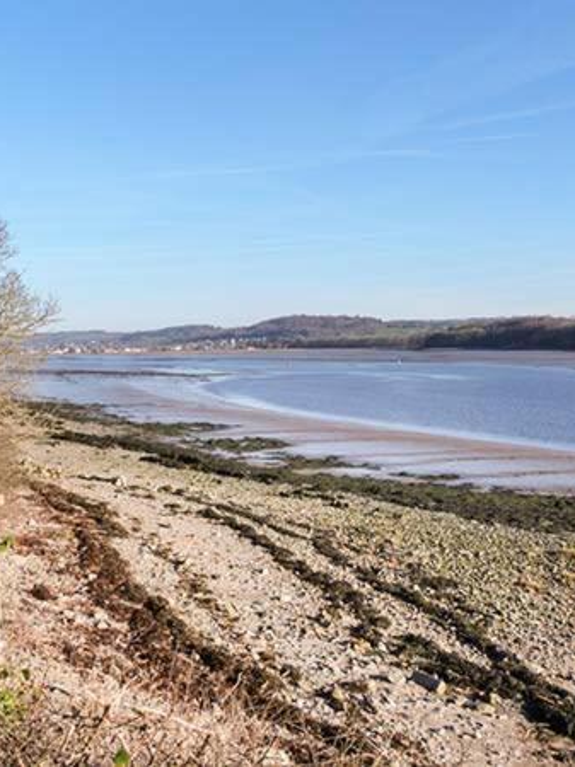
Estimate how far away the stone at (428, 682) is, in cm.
910.2
